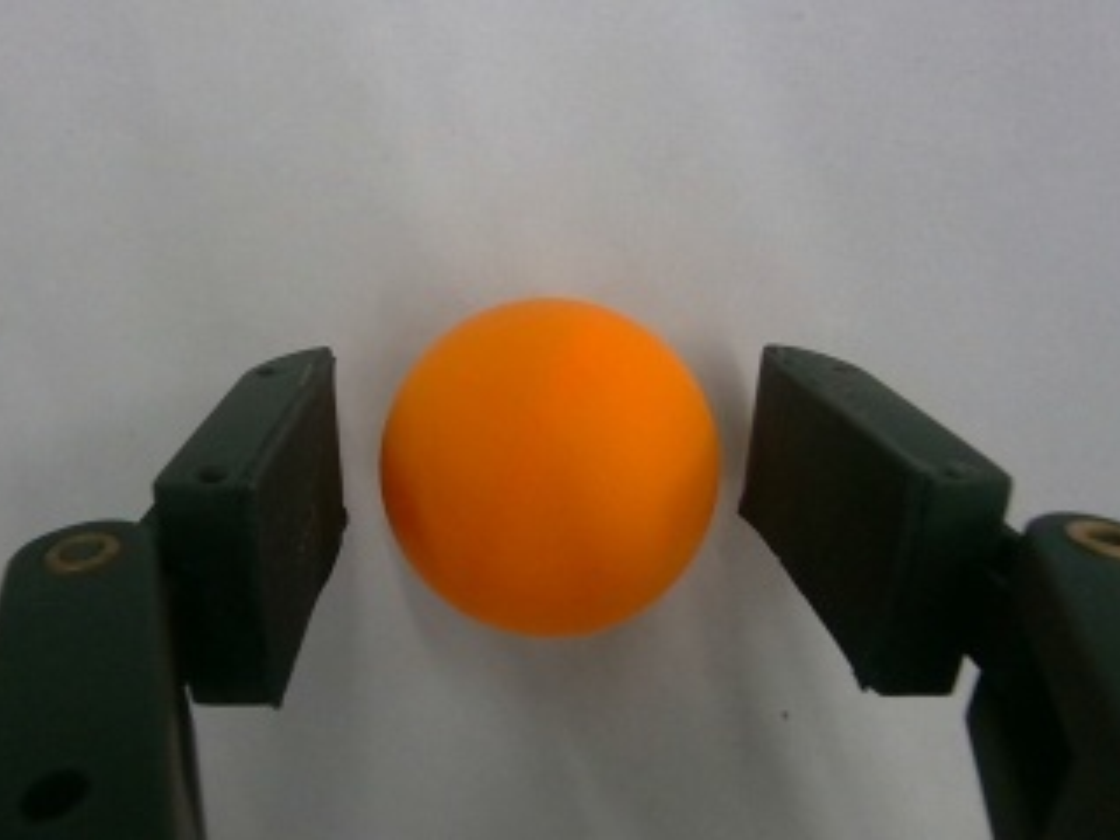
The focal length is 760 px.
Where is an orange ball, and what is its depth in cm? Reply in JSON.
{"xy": [551, 442], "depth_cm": 8.1}
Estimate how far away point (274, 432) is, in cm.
7.4
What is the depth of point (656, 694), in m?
0.112
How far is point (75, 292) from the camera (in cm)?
11.4
